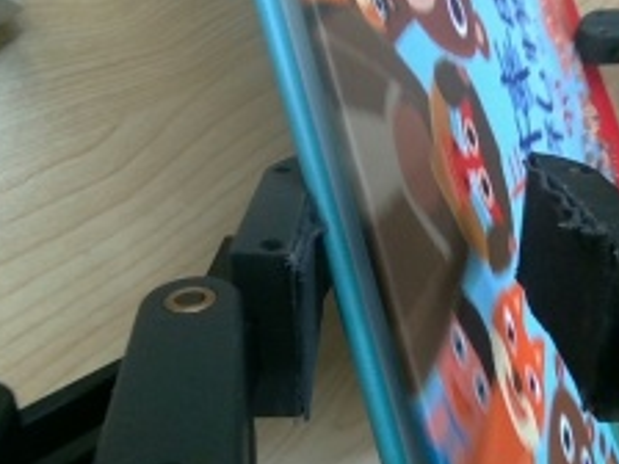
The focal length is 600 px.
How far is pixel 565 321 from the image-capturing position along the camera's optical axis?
89 mm

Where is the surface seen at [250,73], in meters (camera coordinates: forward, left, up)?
(0.222, 0.022, 0.059)

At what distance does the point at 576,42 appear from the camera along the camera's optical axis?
11.41 inches

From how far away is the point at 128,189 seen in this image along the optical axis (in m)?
0.20

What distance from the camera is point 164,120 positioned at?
0.20 meters

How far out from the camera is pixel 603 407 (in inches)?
3.19

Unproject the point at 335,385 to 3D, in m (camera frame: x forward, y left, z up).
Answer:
(0.226, -0.010, -0.056)

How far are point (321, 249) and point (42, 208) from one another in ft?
0.40

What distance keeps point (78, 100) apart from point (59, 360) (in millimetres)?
79

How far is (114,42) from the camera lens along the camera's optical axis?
0.20 metres

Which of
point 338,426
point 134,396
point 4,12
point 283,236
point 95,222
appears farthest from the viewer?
point 338,426

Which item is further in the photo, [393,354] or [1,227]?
[1,227]

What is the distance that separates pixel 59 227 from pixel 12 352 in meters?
0.04

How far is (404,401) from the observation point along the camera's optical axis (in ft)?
0.30

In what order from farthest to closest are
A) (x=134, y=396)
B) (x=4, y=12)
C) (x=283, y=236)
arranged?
(x=4, y=12), (x=283, y=236), (x=134, y=396)

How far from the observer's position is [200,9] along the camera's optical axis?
21.4 centimetres

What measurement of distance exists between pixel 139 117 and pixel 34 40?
0.123ft

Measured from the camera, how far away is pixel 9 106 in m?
0.18

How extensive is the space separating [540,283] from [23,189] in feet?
0.49

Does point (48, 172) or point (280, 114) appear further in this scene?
point (280, 114)

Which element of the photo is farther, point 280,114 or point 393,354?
point 280,114

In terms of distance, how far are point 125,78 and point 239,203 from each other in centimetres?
5.5

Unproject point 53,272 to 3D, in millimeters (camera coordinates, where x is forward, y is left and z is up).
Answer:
(185, 74, -11)
